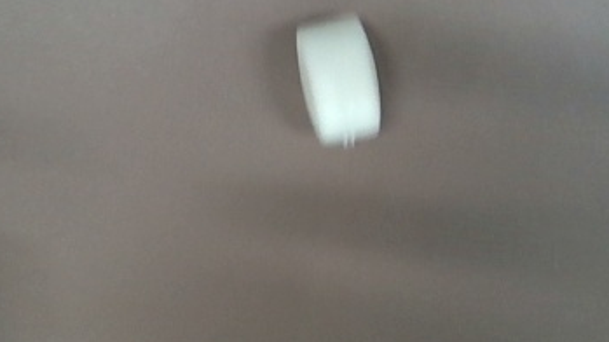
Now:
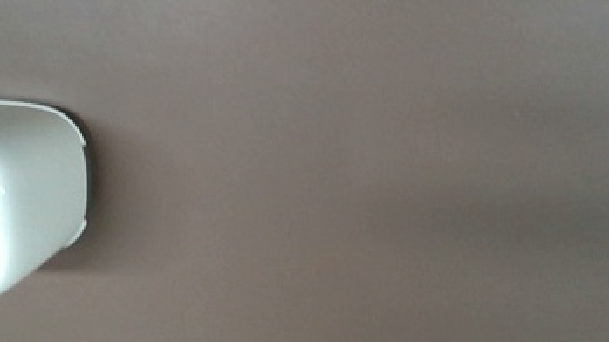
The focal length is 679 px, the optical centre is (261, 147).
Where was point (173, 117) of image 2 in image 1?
[50, 206]
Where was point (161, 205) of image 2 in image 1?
[22, 329]
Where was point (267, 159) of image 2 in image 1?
[189, 282]
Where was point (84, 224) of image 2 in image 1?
out of view
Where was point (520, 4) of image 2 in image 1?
[591, 101]
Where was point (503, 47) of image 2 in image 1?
[556, 161]
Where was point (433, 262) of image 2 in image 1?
out of view
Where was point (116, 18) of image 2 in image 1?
out of view
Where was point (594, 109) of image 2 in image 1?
out of view
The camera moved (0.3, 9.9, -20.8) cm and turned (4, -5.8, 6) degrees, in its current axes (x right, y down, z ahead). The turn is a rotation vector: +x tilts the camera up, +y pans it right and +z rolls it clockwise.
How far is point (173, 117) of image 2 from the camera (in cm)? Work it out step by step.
In image 1: (50, 206)
Lens distortion: small
Corrected for the turn = (50, 206) rotated by (-4, 5.8, -6) degrees = (131, 270)
Disparity in y = 270 - 117 = 153 px
Pixels from centre = 270 - 147 = 123 px
Depth = (focal length · move down - pixels from centre · move ahead) / disparity = (679 · 9.9 - 123 · (-20.8)) / 153 = (6722.1 - (-2558.4)) / 153 = 9280.5 / 153 = 60.7 cm
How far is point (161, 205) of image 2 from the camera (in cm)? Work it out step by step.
In image 1: (22, 329)
Lens distortion: small
Corrected for the turn = (22, 329) rotated by (-4, 5.8, -6) degrees = (115, 395)
Disparity in y = 395 - 205 = 190 px
Pixels from centre = 395 - 147 = 248 px
Depth = (focal length · move down - pixels from centre · move ahead) / disparity = (679 · 9.9 - 248 · (-20.8)) / 190 = (6722.1 - (-5158.4)) / 190 = 11880.5 / 190 = 62.5 cm
